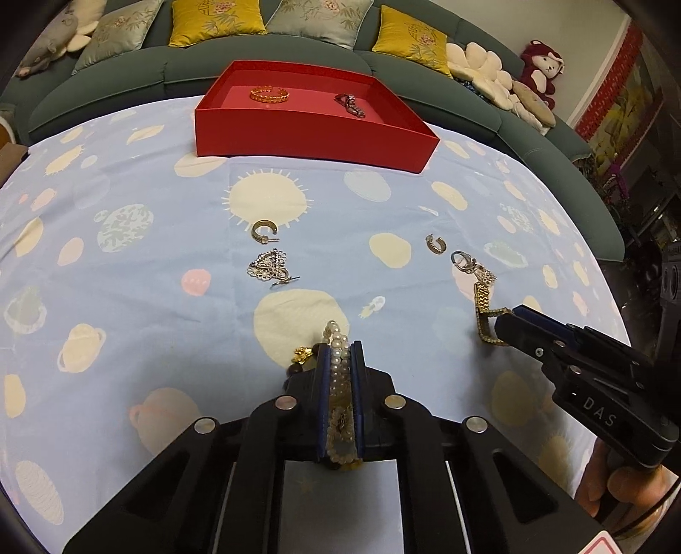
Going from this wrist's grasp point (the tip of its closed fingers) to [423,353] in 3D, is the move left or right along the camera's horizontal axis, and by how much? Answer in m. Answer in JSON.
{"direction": "right", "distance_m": 0.051}

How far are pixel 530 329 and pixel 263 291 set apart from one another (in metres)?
0.162

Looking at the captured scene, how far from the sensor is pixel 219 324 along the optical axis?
0.437 feet

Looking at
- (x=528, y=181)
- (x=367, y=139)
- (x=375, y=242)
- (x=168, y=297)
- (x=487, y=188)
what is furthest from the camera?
(x=528, y=181)

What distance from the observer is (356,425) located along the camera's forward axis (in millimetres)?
73

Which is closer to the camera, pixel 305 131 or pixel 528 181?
pixel 305 131

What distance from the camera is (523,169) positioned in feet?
1.506

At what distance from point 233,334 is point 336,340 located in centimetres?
5.6

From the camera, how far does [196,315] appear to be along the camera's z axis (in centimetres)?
13.1

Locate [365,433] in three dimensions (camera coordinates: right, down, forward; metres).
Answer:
(0.007, 0.043, 0.070)

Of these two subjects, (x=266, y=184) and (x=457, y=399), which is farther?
(x=266, y=184)

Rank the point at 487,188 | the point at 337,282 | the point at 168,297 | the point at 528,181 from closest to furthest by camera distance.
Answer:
1. the point at 168,297
2. the point at 337,282
3. the point at 487,188
4. the point at 528,181

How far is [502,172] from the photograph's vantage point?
38.1cm

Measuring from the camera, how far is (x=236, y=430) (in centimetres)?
7.1

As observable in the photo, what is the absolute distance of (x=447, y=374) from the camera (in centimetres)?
15.4

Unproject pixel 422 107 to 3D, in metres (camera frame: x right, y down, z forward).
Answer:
(0.304, -0.677, 0.797)

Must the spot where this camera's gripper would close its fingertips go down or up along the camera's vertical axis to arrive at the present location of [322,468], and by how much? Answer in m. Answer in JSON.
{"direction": "down", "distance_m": 0.055}

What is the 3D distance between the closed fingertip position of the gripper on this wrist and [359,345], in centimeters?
1.8

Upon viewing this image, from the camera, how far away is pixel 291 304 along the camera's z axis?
15.2 centimetres

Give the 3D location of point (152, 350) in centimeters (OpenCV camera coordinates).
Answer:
(-10.3, 3.5, 11.3)

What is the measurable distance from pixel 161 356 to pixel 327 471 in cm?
10.4

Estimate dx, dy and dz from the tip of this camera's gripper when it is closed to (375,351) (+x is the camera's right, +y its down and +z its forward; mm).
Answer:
(19, 3, 19)

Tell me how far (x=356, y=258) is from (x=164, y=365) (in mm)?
138

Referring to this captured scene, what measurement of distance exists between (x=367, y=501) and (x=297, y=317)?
4.36 inches

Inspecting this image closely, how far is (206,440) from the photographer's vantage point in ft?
0.191

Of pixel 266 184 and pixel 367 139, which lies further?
pixel 367 139

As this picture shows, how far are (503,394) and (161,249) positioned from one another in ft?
0.852
